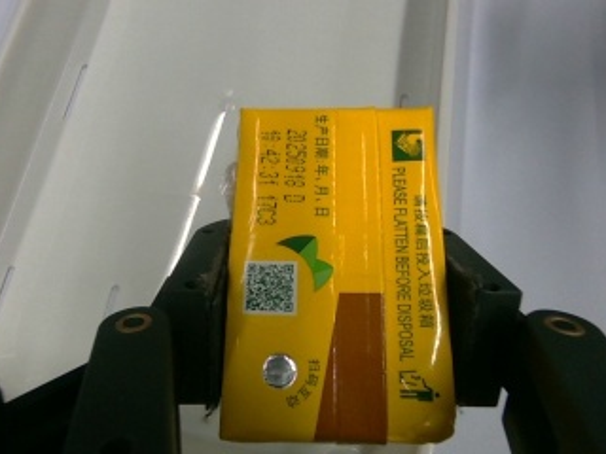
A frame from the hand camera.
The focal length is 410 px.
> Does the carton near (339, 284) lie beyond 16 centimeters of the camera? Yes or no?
no
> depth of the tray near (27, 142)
20.2 centimeters.
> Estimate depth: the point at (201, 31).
I'd estimate 22.4 centimeters.
